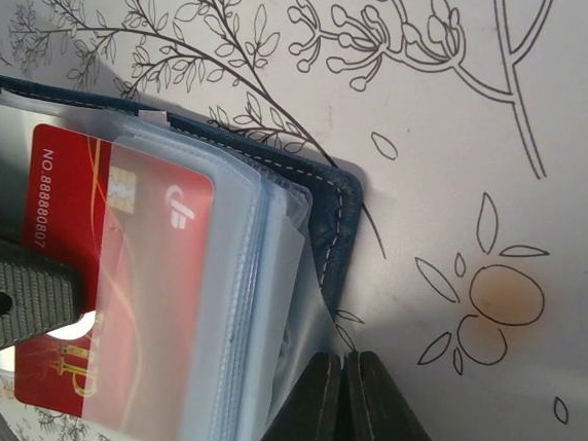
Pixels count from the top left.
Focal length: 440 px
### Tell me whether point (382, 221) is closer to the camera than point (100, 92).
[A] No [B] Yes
B

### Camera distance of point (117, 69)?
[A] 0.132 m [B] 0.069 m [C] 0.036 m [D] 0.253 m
A

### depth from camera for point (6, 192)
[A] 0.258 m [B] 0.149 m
B

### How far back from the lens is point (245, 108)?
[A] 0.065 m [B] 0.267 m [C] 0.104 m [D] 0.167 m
C

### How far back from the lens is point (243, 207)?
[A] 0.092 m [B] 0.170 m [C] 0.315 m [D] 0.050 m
A

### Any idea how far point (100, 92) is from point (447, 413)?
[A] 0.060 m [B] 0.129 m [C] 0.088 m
B

